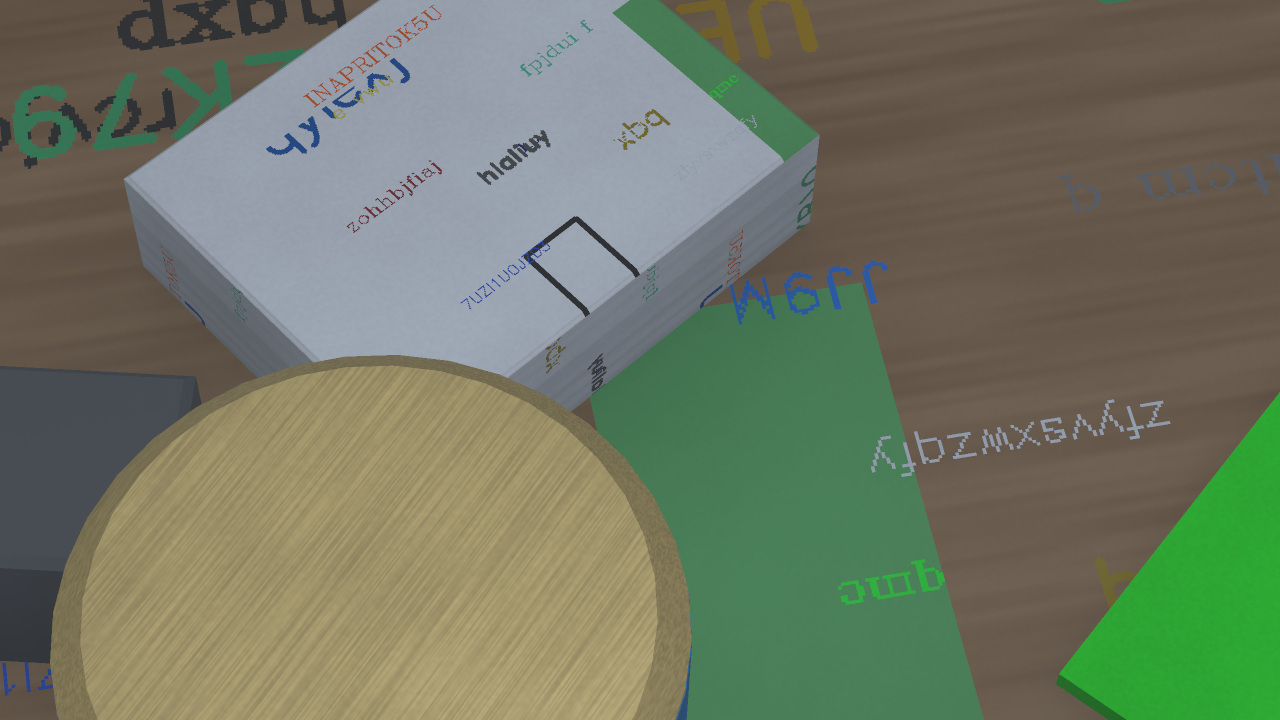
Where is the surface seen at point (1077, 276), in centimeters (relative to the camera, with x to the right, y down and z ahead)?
(7.4, -1.4, 49.6)

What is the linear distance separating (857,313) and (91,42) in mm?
144

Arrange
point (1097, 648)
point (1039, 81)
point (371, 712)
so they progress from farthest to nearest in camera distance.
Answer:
point (1039, 81) > point (1097, 648) > point (371, 712)

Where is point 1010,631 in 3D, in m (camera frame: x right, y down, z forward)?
(0.058, 0.042, 0.460)

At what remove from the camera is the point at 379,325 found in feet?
1.50

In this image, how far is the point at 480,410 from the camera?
13.85 inches

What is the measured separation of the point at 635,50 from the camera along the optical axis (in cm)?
48.6

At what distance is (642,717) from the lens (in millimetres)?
332

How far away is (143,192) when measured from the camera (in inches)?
18.47

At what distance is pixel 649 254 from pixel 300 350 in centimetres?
5.7

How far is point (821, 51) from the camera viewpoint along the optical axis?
0.52 meters

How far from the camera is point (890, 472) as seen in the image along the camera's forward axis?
1.559 feet

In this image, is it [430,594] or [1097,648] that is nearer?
[430,594]

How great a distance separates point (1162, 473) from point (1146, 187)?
5.6 centimetres

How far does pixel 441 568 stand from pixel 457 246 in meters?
0.13

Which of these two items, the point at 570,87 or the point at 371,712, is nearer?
the point at 371,712

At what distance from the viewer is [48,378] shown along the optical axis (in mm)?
442

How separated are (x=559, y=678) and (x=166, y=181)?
0.17 meters

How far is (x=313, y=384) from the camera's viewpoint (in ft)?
1.16

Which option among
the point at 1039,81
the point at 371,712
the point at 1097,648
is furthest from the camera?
the point at 1039,81

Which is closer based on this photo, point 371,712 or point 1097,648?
point 371,712

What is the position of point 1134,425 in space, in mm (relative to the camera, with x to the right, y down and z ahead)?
(81, 11, 480)
